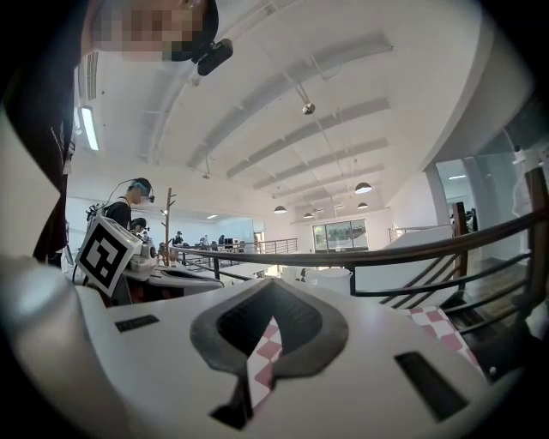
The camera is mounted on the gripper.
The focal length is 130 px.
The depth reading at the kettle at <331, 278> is 46 cm.
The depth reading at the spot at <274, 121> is 272 cm.
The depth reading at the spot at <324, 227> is 647 cm.
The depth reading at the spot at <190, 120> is 217 cm.
